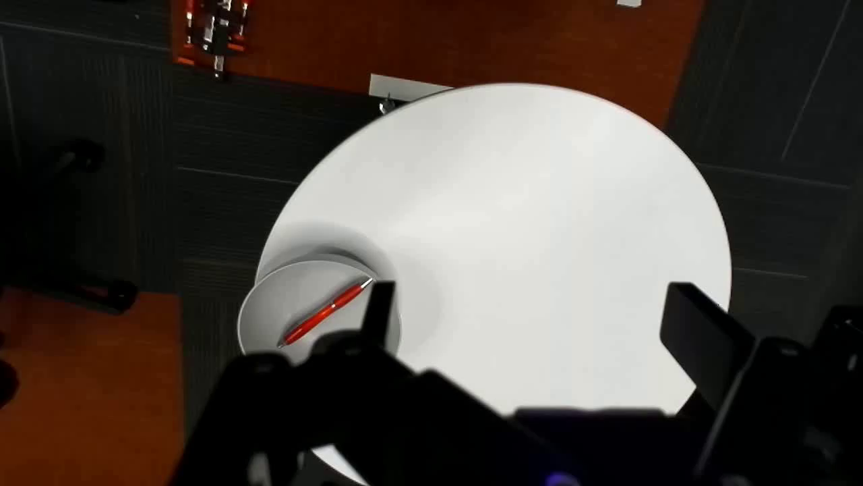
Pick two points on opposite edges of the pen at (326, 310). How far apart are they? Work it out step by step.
Physical size ≈ 13.6 cm
Edges: (277, 346), (371, 279)
Size in pixels = √((371 − 277)² + (346 − 279)²) = 115 px
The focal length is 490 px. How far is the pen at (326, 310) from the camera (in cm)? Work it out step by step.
Depth = focal length × physical size / size in pixels = 490 × 13.6 / 115 = 57.9 cm
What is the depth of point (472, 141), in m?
0.53
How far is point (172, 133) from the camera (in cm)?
121.3
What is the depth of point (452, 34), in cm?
117.2
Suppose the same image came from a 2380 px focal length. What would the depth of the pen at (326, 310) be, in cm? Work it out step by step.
Depth = focal length × physical size / size in pixels = 2380 × 13.6 / 115 = 281.5 cm
